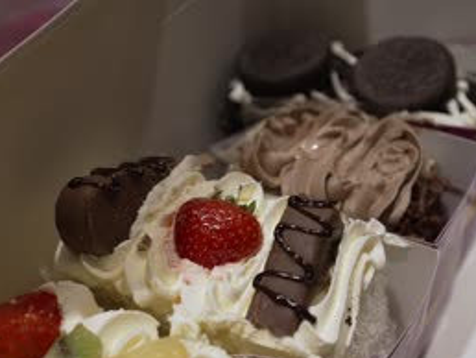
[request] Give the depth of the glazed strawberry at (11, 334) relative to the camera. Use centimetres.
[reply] 38.0 centimetres
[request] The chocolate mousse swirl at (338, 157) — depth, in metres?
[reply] 0.469 metres
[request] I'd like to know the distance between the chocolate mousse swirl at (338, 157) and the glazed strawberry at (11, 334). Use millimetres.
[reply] 153 millimetres
